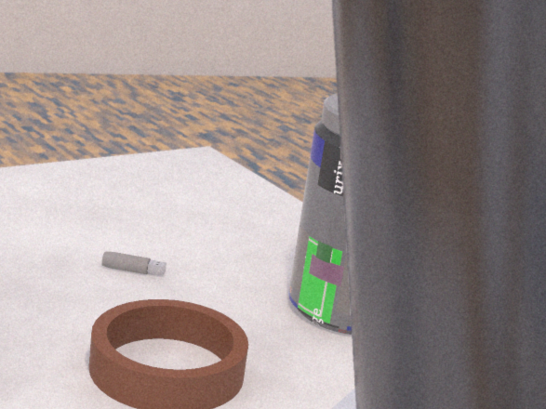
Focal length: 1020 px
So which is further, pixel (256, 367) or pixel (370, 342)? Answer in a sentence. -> Comparing how far pixel (256, 367) and pixel (370, 342) are from the camera, the farther is pixel (256, 367).
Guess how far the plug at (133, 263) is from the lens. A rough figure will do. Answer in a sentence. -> Measured from the camera, the plug at (133, 263) is 725 mm away.
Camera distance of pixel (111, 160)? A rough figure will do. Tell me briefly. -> By my estimate, pixel (111, 160) is 941 mm from the camera.
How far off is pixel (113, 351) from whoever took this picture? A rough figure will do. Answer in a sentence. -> The estimated depth of pixel (113, 351) from the camera is 578 mm.
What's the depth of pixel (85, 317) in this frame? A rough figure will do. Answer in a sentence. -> From the viewpoint of this photo, pixel (85, 317) is 660 mm away.
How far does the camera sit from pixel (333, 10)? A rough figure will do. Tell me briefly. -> The photo places pixel (333, 10) at a depth of 237 mm.
